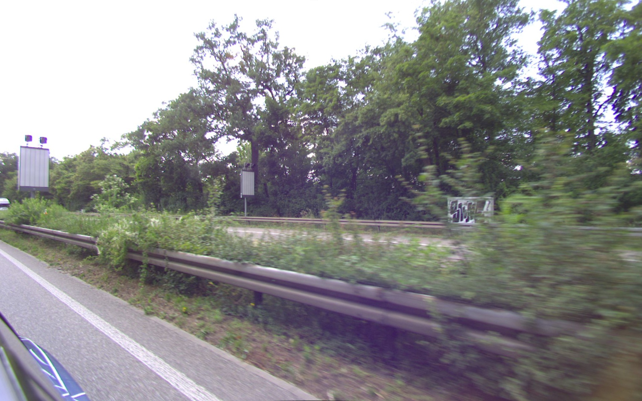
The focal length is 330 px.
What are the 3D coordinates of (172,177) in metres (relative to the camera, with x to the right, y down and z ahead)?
(-17.07, -2.56, 39.55)

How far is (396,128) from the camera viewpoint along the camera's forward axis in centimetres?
1706

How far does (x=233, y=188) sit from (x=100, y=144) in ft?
132

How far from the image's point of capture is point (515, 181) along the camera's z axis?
57.1 feet

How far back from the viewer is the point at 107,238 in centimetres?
686

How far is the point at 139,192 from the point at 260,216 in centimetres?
3406

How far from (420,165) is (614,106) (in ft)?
63.0

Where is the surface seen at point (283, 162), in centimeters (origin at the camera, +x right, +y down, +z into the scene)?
(-266, -293, 2707)

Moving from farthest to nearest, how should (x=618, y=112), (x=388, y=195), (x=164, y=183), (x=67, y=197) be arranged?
(x=67, y=197) → (x=164, y=183) → (x=618, y=112) → (x=388, y=195)

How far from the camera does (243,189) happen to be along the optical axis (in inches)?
1144

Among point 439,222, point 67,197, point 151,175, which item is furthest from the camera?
point 67,197

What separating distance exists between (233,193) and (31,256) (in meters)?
23.7

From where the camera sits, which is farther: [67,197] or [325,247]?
[67,197]

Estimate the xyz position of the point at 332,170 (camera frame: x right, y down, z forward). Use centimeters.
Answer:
(120, -210, 2485)

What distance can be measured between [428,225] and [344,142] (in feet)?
22.2

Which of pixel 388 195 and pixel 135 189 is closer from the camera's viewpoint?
pixel 388 195

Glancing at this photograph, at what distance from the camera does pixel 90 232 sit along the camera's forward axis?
8.94 m

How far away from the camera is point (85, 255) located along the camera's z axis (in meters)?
9.33

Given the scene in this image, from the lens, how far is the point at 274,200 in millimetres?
30127

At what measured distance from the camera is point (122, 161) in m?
55.3

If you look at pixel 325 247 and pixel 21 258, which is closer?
pixel 21 258

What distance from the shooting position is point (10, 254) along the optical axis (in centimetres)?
1050

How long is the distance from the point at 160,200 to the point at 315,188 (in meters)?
29.4
